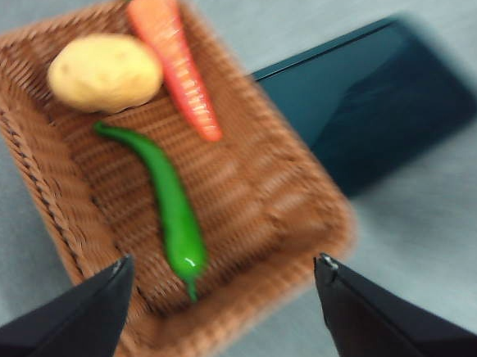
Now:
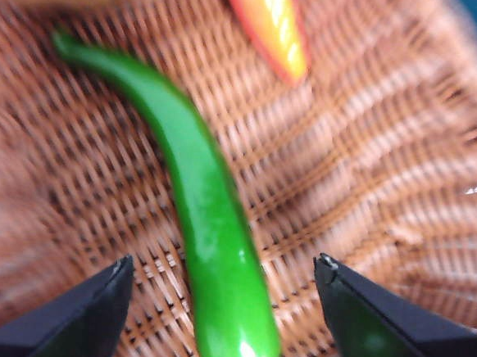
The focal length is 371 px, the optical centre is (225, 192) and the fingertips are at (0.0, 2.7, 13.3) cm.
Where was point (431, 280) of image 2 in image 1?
[290, 237]
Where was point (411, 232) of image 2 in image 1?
[279, 215]
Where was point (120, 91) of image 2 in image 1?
[130, 148]
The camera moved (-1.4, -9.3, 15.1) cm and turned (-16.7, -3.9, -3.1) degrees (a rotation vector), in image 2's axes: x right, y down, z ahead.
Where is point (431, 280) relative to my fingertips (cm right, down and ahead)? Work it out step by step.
In image 1: (290, 237)
Lens distortion: small
With the camera's turn undone = (290, 237) rotated by (16.7, 3.9, 3.1) degrees = (317, 132)
Disparity in y = 132 − 280 = -148 px
Pixels from centre = 132 − 192 = -60 px
Depth = (focal length × move down − pixels from centre × move ahead) ÷ disparity = (371 × (-9.3) − (-60) × 15.1) ÷ (-148) = (-3450.3 − (-906)) ÷ (-148) = -2544.3 ÷ (-148) = 17.2 cm
Right of the camera ≈ 9.4 cm
Down from the camera ≈ 4.1 cm
Offset = (right, down, depth) − fingertips = (9.4, 4.1, 17.2) − (0.0, 2.7, 13.3) = (9.4, 1.4, 3.9) cm
If I closed now, would that point be between the fingertips? no
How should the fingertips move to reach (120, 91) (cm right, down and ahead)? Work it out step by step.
In image 1: (130, 148)
Lens distortion: small
With the camera's turn undone = (130, 148) rotated by (16.7, 3.9, 3.1) degrees = (156, 28)
Disparity in y = 28 − 91 = -63 px
Pixels from centre = 28 − 192 = -164 px
Depth = (focal length × move down − pixels from centre × move ahead) ÷ disparity = (371 × (-9.3) − (-164) × 15.1) ÷ (-63) = (-3450.3 − (-2476.4)) ÷ (-63) = -973.9 ÷ (-63) = 15.5 cm
Right of the camera = (x − centre x) × depth ÷ focal length = (120 − 225) × 15.5 ÷ 371 = -4.4 cm
Down from the camera = (y − centre y) × depth ÷ focal length = (91 − 192) × 15.5 ÷ 371 = -4.2 cm
Offset = (right, down, depth) − fingertips = (-4.4, -4.2, 15.5) − (0.0, 2.7, 13.3) = (-4.4, -6.9, 2.2) cm
If I closed now, would that point be between the fingertips? no
